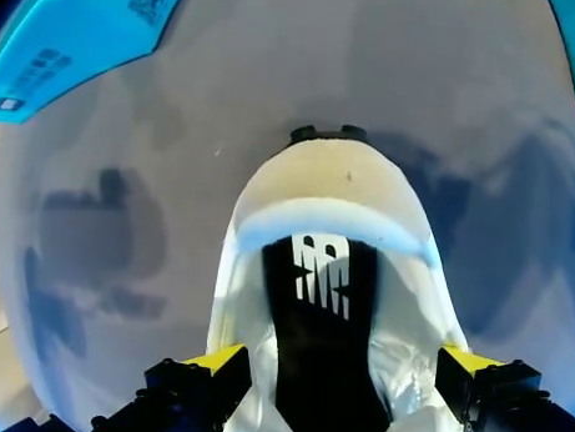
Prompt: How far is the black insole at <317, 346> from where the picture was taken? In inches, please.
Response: about 5.2 in

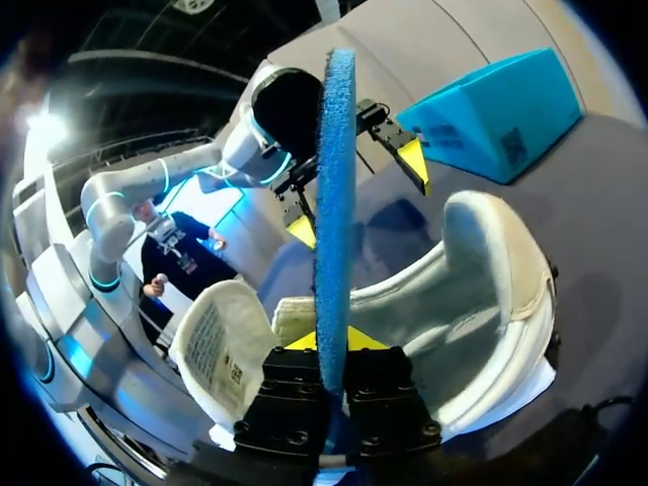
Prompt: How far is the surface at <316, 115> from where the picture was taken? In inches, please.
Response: about 6.6 in

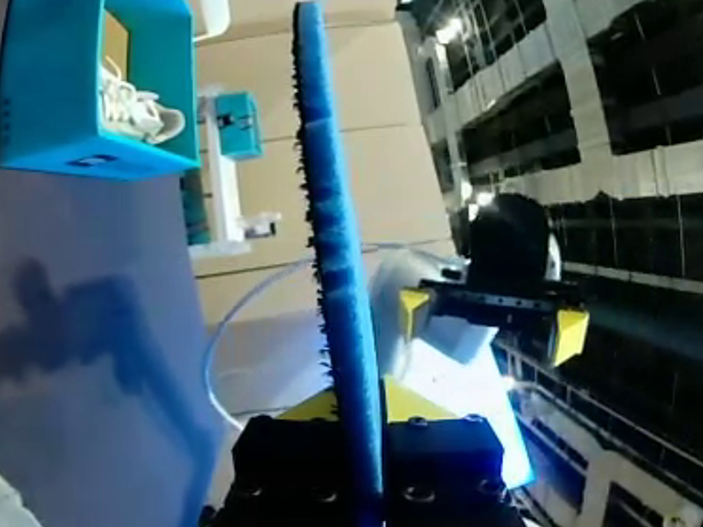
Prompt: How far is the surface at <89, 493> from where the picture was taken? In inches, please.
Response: about 13.3 in

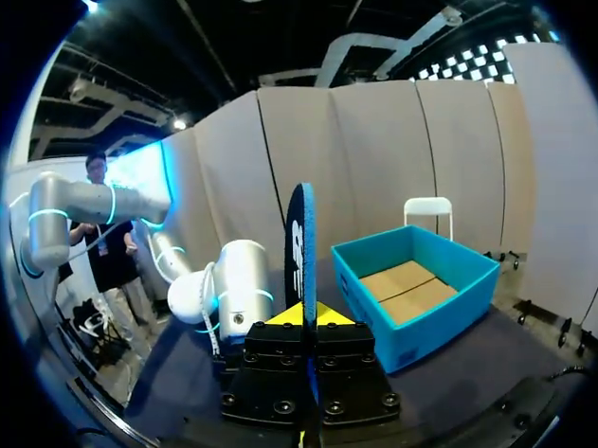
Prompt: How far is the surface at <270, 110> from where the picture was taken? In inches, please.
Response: about 53.5 in

